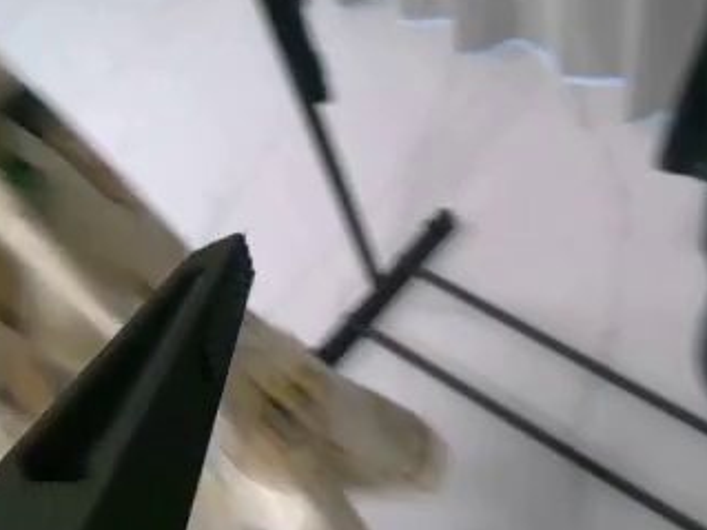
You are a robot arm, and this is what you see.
What is the distance between the camera and the spot at (x=508, y=54)?
A. 1.07 m B. 1.53 m C. 2.18 m D. 0.75 m
B
Identify the one closer to the camera: the spot at (x=544, y=245) or the spot at (x=220, y=158).
A. the spot at (x=544, y=245) B. the spot at (x=220, y=158)
A
Estimate depth: the spot at (x=453, y=440).
A. 1.10 m B. 0.75 m
A
Estimate the camera's range to the spot at (x=570, y=34).
A. 2.42 m B. 0.78 m C. 1.38 m
C
how far away is the spot at (x=156, y=29) from the camera in this shot
A. 1.85 m B. 1.27 m C. 0.87 m
A
I need the actual distance from the spot at (x=453, y=440) to the spot at (x=156, y=29), not the on-screen one.
A. 1.30 m B. 2.78 m
A
